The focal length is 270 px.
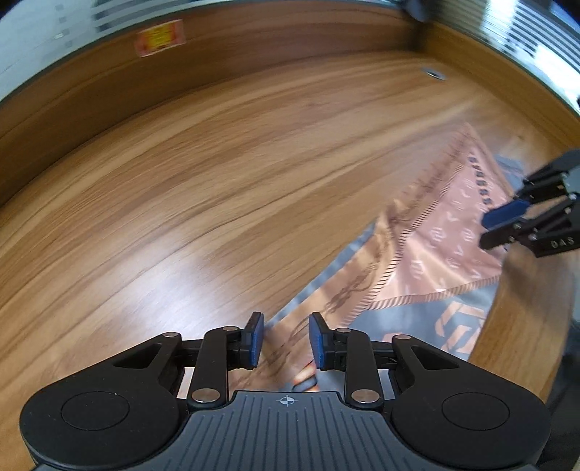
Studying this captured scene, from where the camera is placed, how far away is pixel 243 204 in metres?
0.242

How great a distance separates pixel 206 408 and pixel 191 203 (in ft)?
0.714

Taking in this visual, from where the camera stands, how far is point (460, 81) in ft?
1.592

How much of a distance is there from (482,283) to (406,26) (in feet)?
2.351

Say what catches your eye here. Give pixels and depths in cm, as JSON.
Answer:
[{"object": "orange sticker", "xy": [159, 36], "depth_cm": 28.7}, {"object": "scarf", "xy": [428, 261], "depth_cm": 20.8}, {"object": "metal grommet", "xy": [435, 74], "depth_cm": 47.8}]

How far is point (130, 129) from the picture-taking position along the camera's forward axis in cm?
31.6

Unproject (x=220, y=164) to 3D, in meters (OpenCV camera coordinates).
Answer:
(-0.072, -0.082, 0.271)

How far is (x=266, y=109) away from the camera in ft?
1.091

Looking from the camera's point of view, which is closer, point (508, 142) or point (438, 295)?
point (438, 295)

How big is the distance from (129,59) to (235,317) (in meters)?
0.403

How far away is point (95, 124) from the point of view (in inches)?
12.83

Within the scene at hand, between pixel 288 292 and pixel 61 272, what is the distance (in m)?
0.225

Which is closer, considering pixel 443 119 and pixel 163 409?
pixel 163 409

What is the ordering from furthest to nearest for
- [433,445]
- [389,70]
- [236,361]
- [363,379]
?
[389,70], [236,361], [363,379], [433,445]

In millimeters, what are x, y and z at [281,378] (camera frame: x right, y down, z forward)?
(-5, 86, 157)

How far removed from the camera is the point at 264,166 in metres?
0.269

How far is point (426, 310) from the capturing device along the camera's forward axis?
17.9cm

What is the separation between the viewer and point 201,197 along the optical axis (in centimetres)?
24.6
